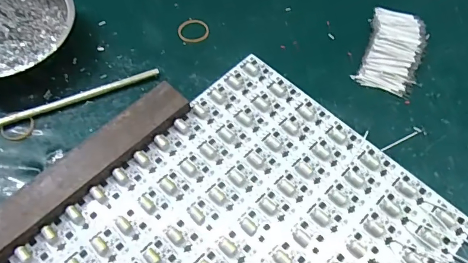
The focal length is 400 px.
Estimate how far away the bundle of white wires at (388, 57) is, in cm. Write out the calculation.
Edges: (403, 12), (380, 89)
True span ≈ 7.8 cm
Span in pixels = √((403 − 380)² + (89 − 12)²) = 80 px
Depth = focal length × true span ÷ span in pixels = 400 × 7.8 ÷ 80 = 39.0 cm
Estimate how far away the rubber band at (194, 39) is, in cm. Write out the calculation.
Edges: (177, 31), (209, 31)
True span ≈ 3.3 cm
Span in pixels = 209 − 177 = 32 px
Depth = focal length × true span ÷ span in pixels = 400 × 3.3 ÷ 32 = 41.2 cm
